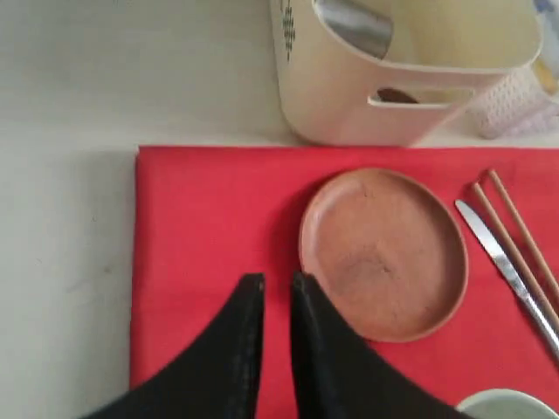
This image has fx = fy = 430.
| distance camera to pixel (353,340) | 87 millimeters |
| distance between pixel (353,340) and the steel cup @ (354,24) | 376 millimeters |
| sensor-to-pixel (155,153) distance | 345 millimeters |
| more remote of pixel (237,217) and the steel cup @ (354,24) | the steel cup @ (354,24) |
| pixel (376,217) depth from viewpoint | 379 millimeters |
